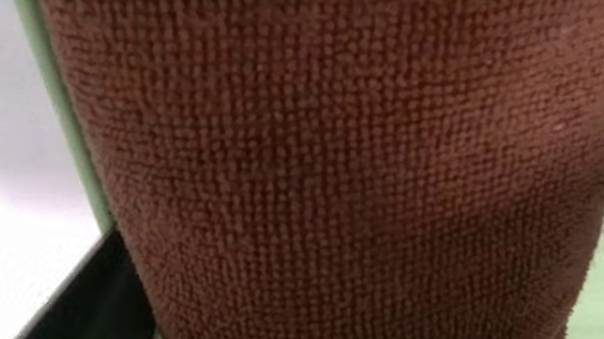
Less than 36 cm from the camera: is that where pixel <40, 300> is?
Yes.
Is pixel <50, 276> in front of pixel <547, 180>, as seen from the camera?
No.
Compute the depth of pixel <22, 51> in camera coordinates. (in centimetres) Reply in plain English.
The depth is 12.5 cm.
